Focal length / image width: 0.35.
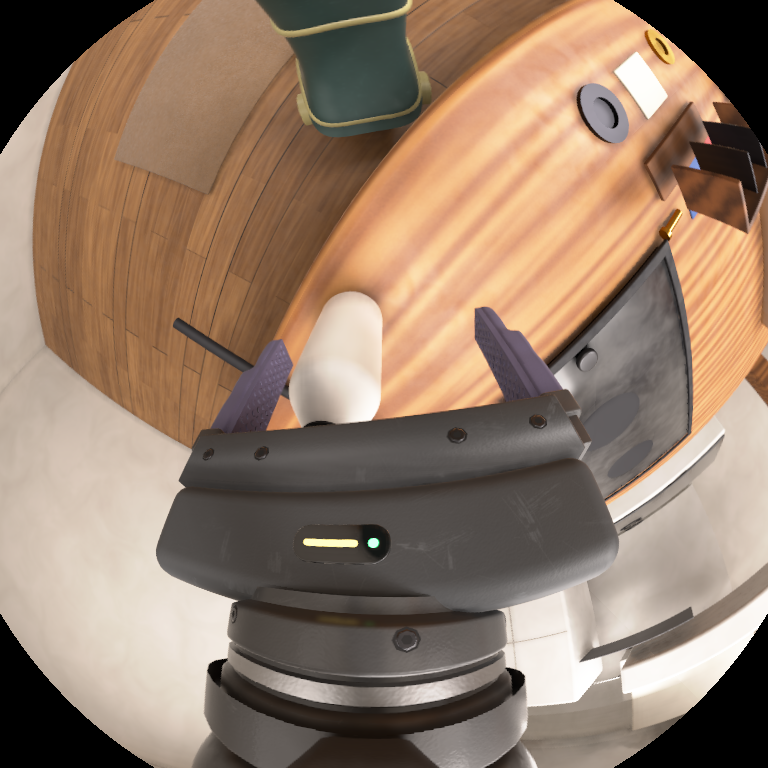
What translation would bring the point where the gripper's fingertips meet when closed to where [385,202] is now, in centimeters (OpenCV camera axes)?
(0.5, -14.4, 6.3)

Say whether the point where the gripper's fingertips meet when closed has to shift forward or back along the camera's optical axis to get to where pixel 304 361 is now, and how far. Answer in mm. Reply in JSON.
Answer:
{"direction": "forward", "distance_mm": 27}

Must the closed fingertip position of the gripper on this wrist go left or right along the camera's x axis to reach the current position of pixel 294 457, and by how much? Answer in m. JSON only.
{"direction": "left", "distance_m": 0.019}

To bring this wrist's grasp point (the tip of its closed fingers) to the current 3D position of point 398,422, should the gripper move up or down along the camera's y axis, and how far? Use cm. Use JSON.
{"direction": "down", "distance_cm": 3.6}

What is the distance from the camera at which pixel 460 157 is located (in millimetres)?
181

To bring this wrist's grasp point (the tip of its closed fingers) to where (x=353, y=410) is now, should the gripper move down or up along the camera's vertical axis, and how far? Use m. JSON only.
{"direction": "down", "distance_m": 0.043}

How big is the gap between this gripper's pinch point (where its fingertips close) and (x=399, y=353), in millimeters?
175

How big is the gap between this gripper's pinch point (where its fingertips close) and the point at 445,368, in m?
0.204

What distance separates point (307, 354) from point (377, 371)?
5.2 cm

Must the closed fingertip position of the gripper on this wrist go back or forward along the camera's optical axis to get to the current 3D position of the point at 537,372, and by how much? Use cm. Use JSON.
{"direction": "back", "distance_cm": 6.2}

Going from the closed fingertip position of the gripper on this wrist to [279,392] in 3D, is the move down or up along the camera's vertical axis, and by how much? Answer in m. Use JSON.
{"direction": "down", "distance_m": 0.032}

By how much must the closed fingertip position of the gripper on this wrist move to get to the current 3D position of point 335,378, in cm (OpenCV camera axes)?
(-2.6, 2.3, 1.5)

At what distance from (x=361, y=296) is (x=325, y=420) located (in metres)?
0.154

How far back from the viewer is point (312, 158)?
2.525 feet

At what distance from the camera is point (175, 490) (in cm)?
166.2

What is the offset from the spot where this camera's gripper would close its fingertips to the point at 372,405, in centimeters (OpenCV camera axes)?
(-0.4, 4.1, 3.2)

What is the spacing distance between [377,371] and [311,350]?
0.164 ft

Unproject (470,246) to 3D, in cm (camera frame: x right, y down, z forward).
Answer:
(8.8, -13.9, 23.9)

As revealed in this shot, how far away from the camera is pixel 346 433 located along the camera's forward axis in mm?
66

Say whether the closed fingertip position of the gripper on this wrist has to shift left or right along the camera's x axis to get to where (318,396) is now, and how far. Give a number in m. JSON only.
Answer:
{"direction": "left", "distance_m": 0.036}
